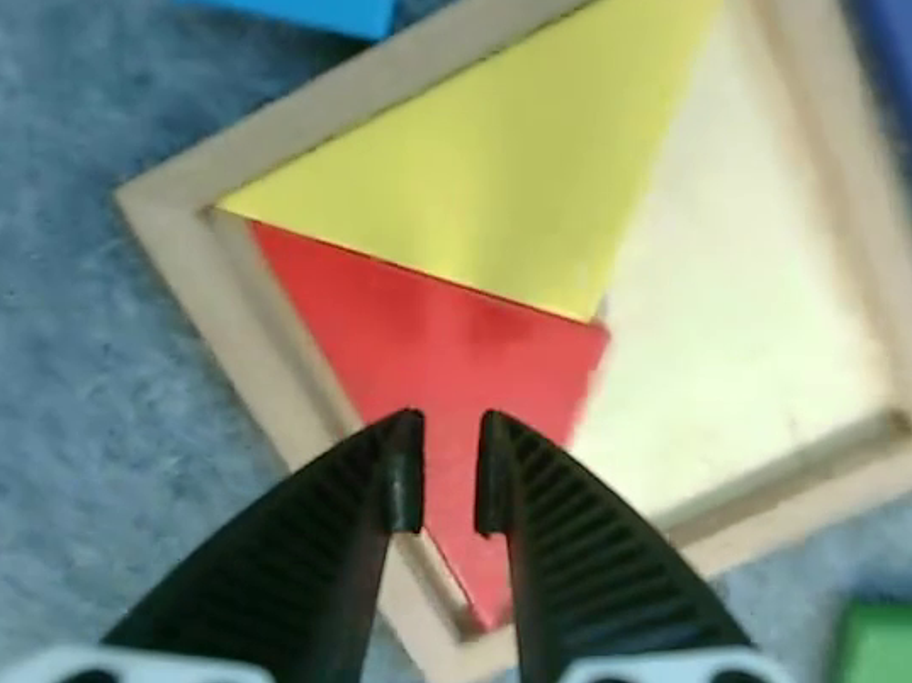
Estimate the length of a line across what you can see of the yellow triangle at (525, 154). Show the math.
Actual size ≈ 4.6 cm
Edge pixels: (477, 62), (600, 295)
Size in pixels = √((600 - 477)² + (295 - 62)²) = 263 px
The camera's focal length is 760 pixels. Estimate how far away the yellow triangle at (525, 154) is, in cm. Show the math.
Depth = focal length × actual size / size in pixels = 760 × 4.6 / 263 = 13.3 cm
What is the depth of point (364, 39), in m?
0.133
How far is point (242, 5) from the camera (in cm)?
12.2
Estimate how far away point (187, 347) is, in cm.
14.7
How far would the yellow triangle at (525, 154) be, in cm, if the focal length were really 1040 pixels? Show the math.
Depth = focal length × actual size / size in pixels = 1040 × 4.6 / 263 = 18.2 cm
